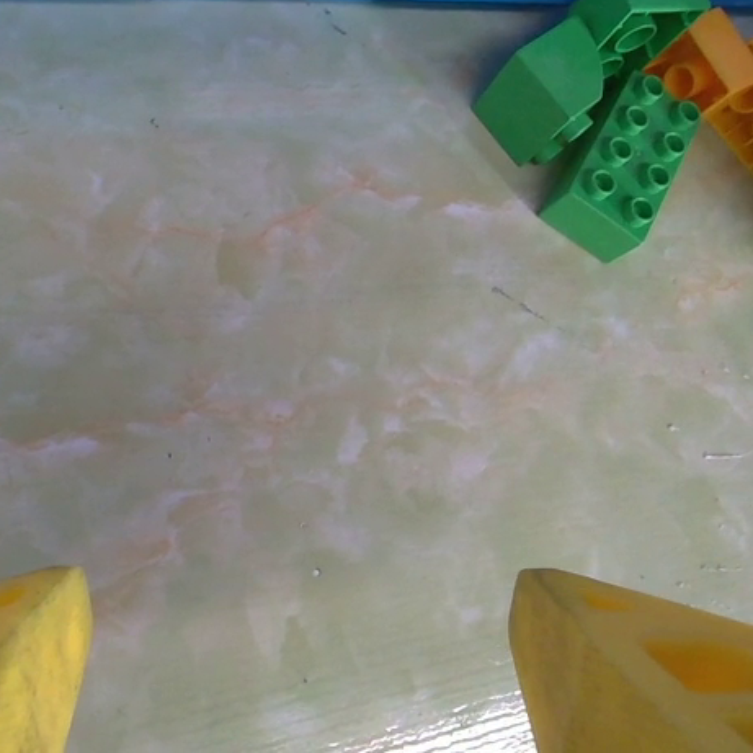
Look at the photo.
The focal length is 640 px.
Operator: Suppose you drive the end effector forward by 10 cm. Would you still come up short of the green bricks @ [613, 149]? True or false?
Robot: true
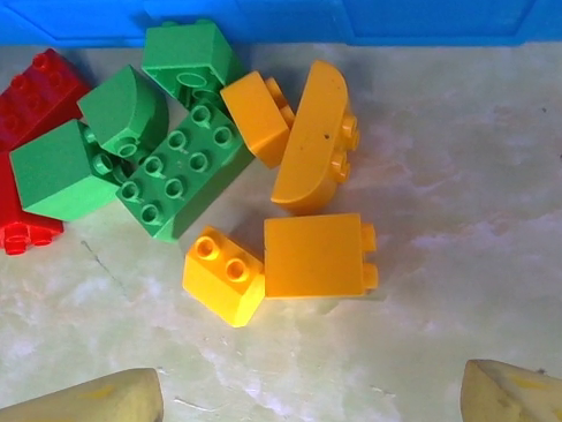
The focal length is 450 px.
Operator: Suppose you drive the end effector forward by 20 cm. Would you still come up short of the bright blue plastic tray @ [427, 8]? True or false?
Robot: false
